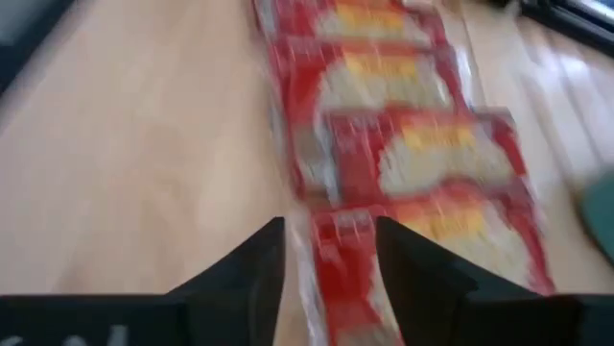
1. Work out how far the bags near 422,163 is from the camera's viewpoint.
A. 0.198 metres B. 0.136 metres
A
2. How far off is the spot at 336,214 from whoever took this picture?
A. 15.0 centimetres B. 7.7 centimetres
A
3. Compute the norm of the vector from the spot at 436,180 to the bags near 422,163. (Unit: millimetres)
14 millimetres
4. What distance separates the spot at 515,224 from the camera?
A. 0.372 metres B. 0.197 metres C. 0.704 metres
B
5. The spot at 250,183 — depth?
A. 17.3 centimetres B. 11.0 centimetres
A
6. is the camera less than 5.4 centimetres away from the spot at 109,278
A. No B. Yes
A
